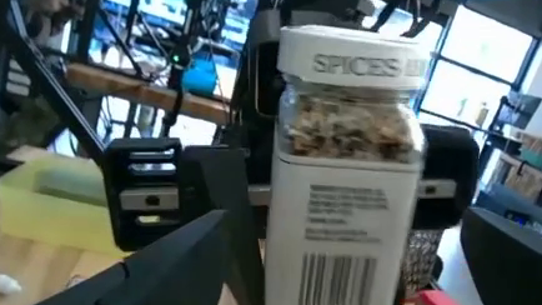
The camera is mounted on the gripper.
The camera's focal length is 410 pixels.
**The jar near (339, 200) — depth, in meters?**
0.122 meters

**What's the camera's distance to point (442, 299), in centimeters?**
50.1 centimeters

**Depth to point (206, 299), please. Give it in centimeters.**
9.1 centimeters

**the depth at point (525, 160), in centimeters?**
322.0 centimeters

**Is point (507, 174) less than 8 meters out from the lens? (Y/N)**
Y

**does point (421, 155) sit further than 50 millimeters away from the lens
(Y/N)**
Y

